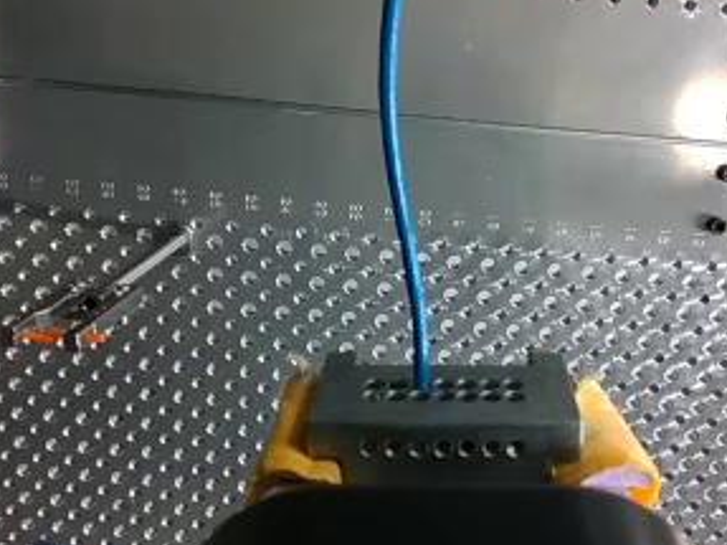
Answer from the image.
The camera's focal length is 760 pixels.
Prompt: Tell me how far into the scene the spot at (6, 79) sits, measured from the camera.
A) 43.9 cm
B) 95.7 cm
C) 208.2 cm
Response: A)

Prompt: Of the spot at (563, 95) and the spot at (11, 528), which sits deeper in the scene?
A) the spot at (563, 95)
B) the spot at (11, 528)
Response: B)

Prompt: Does the spot at (588, 122) lie beyond 67 cm of the camera?
A) Yes
B) No
Response: B)

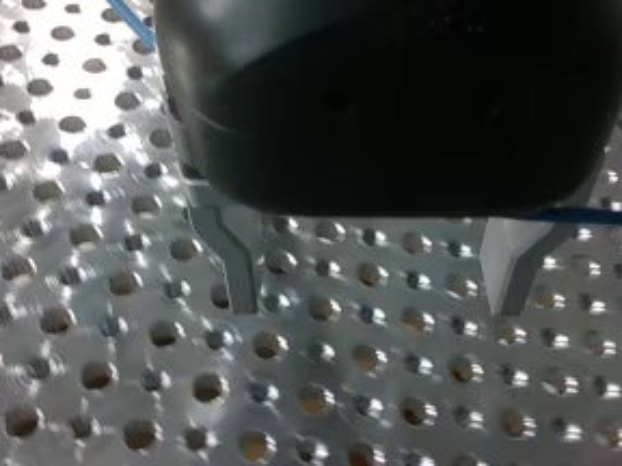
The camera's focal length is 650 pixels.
Prompt: Tell me how far into the scene the spot at (264, 378) sits, measured from the camera.
A) 8.8 cm
B) 35.6 cm
C) 17.7 cm
Response: C)

Prompt: Of the spot at (20, 48) and the spot at (160, 372), which sits deeper in the scene?
A) the spot at (20, 48)
B) the spot at (160, 372)
Response: A)

Prompt: Does the spot at (402, 229) lie beyond 40 cm of the camera?
A) No
B) Yes
Response: A)

